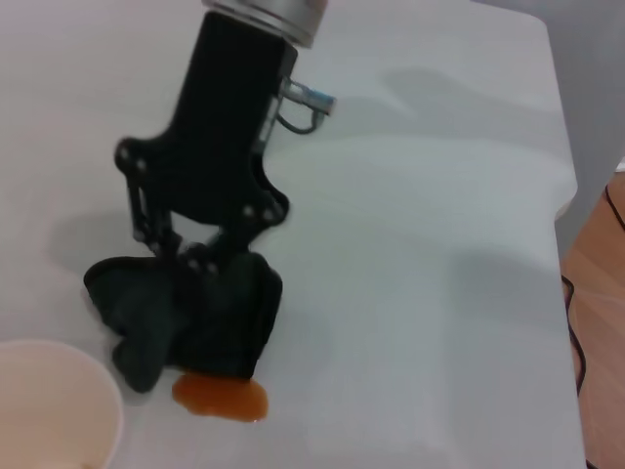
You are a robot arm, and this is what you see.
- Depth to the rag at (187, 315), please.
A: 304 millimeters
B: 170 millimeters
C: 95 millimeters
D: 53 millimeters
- A
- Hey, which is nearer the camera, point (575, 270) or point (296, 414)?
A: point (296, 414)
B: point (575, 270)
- A
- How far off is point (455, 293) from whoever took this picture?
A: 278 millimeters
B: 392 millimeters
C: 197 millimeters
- B
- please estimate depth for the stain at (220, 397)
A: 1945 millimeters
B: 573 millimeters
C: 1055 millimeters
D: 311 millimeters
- D
